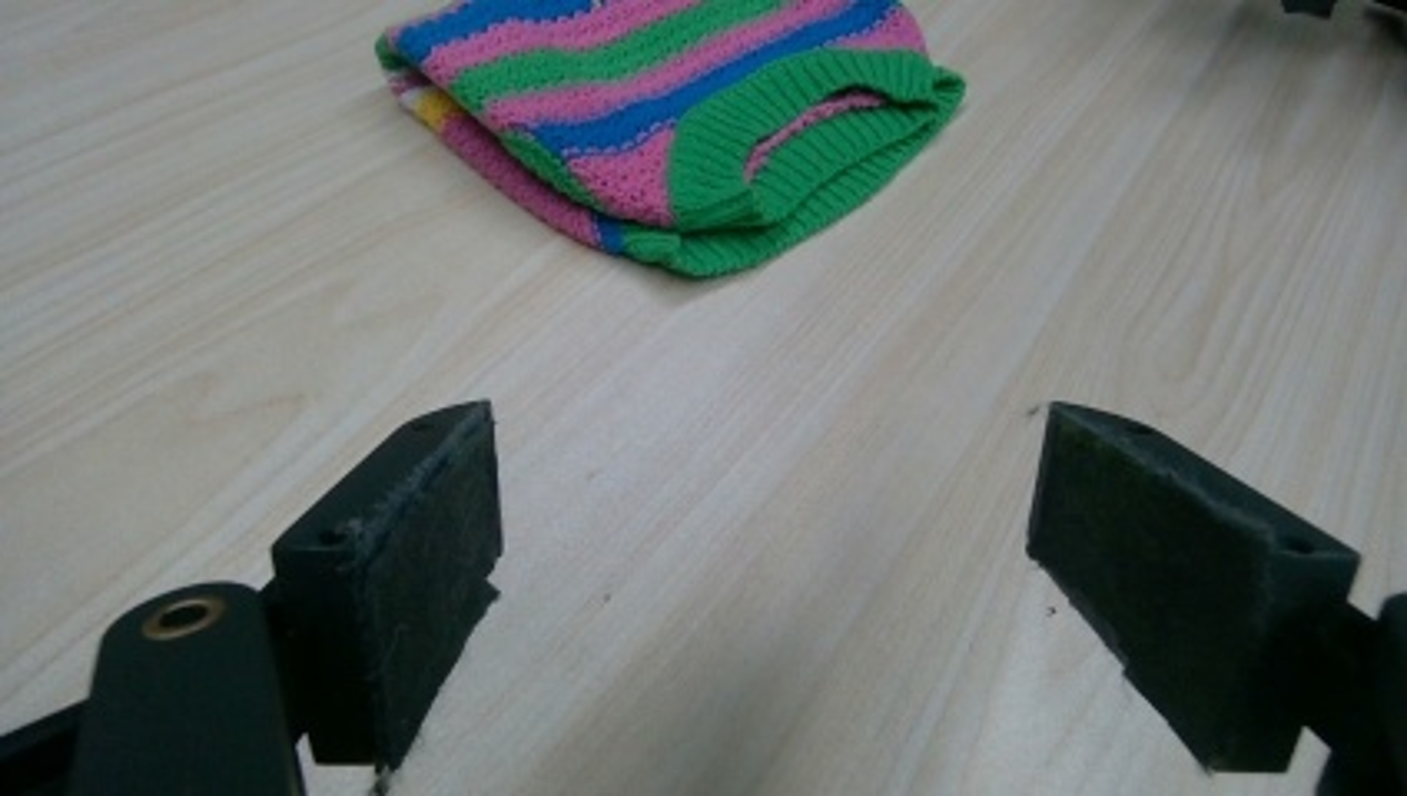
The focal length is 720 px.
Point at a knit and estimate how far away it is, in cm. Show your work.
Pixel: (685, 124)
Endpoints: (443, 139), (927, 139)
Apparent size = 927 - 443 = 484 px
Actual size ~ 15.7 cm
Depth = focal length * actual size / apparent size = 720 * 15.7 / 484 = 23.4 cm
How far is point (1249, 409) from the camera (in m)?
0.191
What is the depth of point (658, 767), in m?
0.131
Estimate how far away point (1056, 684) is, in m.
0.145
